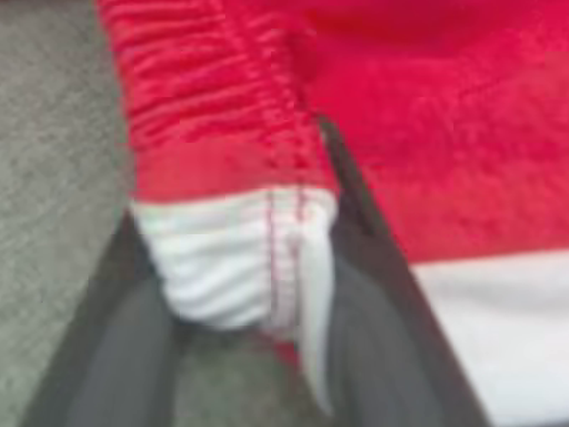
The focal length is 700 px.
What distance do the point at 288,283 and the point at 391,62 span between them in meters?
0.038

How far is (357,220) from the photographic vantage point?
79 millimetres

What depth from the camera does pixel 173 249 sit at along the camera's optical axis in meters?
0.078

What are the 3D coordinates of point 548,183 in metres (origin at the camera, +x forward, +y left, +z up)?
(0.095, -0.035, 0.004)

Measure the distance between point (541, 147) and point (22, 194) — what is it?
73mm

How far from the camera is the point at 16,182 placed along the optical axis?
0.100 meters

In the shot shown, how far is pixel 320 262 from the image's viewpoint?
76 mm

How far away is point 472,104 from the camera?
0.313 feet

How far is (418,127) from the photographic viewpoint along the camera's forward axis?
95 millimetres

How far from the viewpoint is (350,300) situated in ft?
0.237

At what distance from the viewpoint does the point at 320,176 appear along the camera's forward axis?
0.081 meters

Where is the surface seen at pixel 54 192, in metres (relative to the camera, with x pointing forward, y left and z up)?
(0.100, 0.033, 0.003)

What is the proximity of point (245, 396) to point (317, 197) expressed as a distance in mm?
29

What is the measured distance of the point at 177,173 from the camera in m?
0.080

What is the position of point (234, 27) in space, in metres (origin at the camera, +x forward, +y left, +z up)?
(0.087, 0.006, 0.024)

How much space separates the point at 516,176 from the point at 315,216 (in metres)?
0.032
